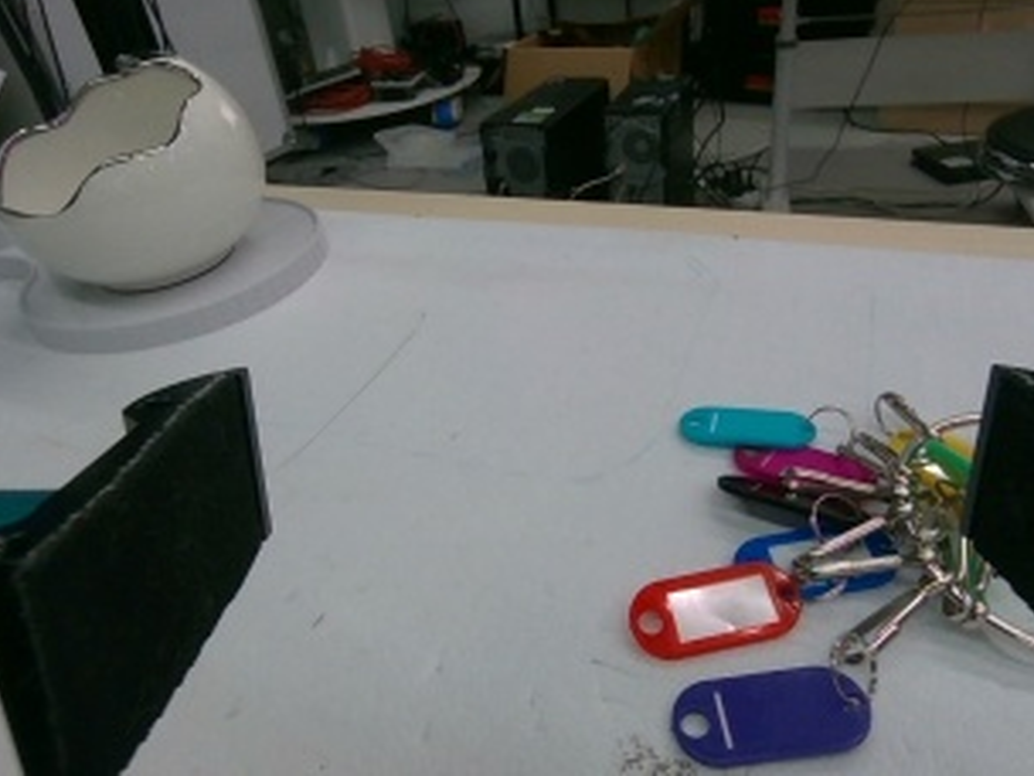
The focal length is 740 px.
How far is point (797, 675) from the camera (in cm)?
18.4
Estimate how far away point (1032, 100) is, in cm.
152.4
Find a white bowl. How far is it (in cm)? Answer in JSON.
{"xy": [127, 182], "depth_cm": 33.7}
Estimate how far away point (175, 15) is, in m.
2.07
